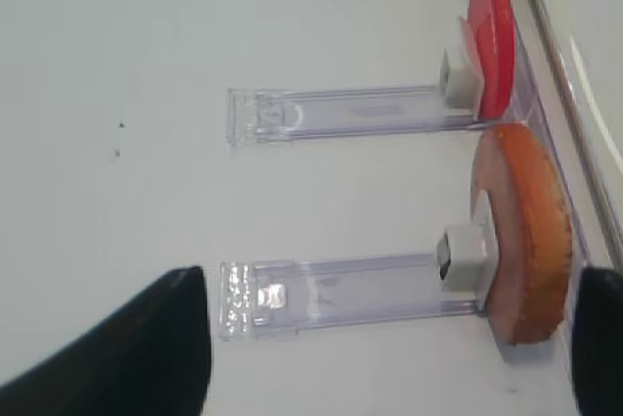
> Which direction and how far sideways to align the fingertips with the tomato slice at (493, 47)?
5.7 centimetres right.
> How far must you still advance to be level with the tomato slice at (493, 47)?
23.7 centimetres.
